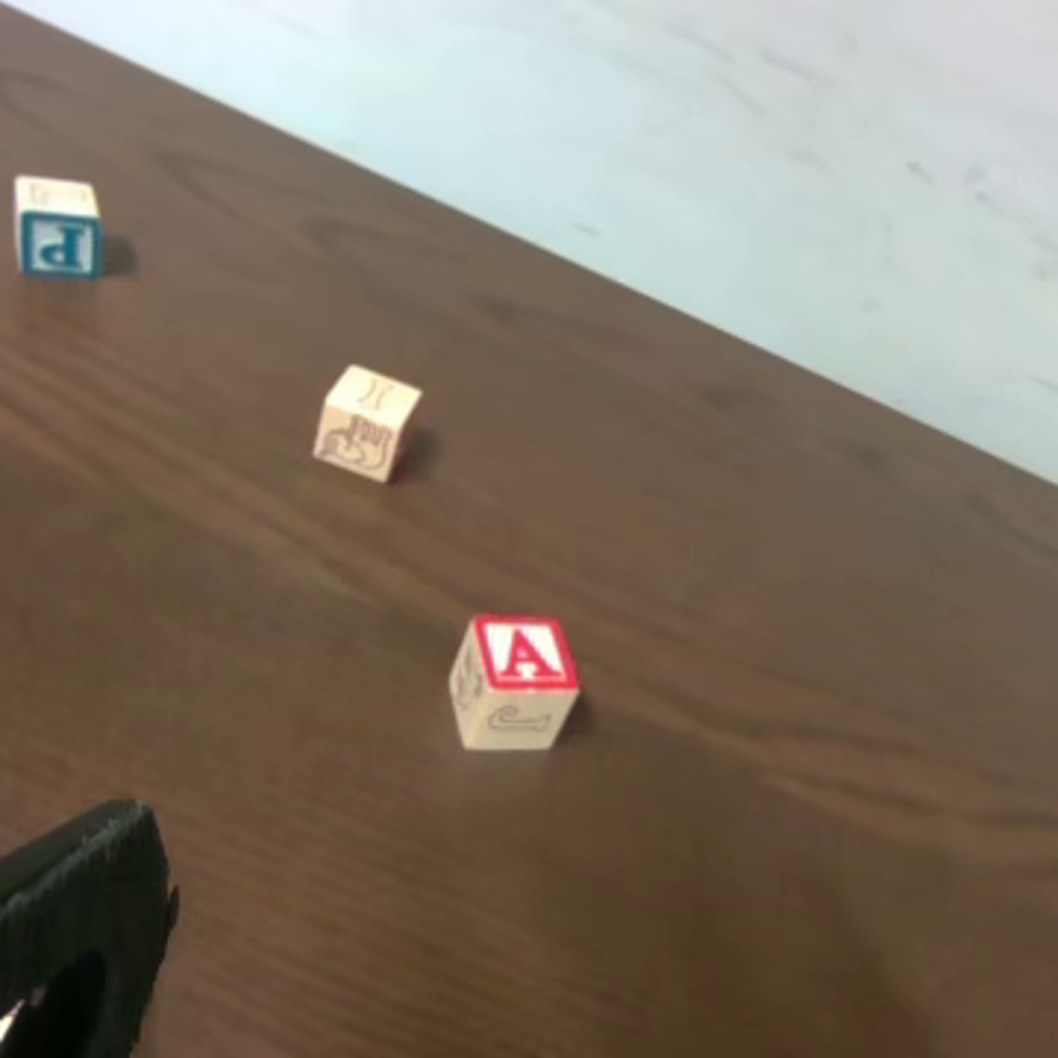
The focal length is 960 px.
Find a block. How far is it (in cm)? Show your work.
Pixel: (515, 671)
Endpoints: (514, 618), (514, 747)
Apparent size = 747 - 618 = 129 px
Physical size ≈ 4.0 cm
Distance = focal length × physical size / apparent size = 960 × 4.0 / 129 = 29.8 cm
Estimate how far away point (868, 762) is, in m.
0.36
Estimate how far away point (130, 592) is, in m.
0.30
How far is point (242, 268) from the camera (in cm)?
46.1
